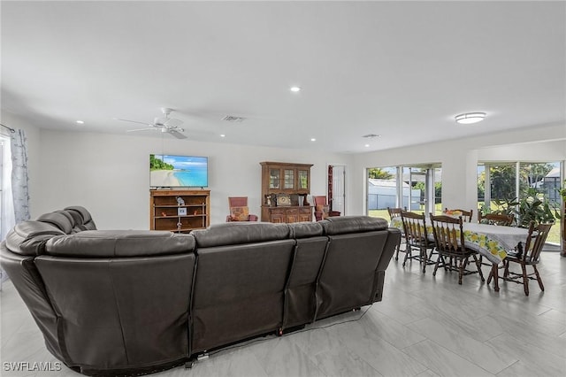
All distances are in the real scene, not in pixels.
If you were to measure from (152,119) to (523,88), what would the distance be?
16.2ft

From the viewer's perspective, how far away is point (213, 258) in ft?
6.24

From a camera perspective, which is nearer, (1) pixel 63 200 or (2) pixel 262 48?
(2) pixel 262 48

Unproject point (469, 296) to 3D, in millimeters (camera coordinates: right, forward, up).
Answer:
(2151, 3279, -1241)

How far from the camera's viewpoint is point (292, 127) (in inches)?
204

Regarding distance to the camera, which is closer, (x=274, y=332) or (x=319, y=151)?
(x=274, y=332)

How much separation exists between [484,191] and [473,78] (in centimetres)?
539

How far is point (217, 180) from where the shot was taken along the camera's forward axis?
7055 millimetres

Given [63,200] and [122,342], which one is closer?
[122,342]

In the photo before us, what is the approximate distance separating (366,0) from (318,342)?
96.8 inches

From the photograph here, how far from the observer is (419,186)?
25.6ft

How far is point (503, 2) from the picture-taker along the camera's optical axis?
5.51ft

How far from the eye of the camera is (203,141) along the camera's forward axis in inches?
266

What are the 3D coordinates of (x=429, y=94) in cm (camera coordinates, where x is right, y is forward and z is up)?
(170, 330, 109)

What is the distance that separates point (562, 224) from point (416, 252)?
286 cm

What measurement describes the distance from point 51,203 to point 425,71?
668cm

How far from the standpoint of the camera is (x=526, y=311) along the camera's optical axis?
9.39ft

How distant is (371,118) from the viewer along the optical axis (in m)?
4.45

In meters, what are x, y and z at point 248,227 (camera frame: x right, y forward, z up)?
(-0.26, 2.15, -0.30)

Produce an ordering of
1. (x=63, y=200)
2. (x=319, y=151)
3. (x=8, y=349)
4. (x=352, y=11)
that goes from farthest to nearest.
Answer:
(x=319, y=151) → (x=63, y=200) → (x=8, y=349) → (x=352, y=11)

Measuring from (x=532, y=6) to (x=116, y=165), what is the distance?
666 cm

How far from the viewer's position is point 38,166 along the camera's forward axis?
5.38 meters

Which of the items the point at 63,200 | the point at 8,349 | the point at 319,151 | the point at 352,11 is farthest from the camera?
the point at 319,151
